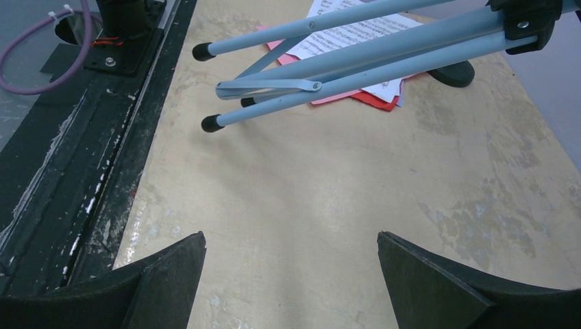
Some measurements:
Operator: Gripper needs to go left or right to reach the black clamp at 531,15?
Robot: Right for the black clamp at 531,15.
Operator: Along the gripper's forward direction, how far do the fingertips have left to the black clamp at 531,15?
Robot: Approximately 12.2 centimeters.
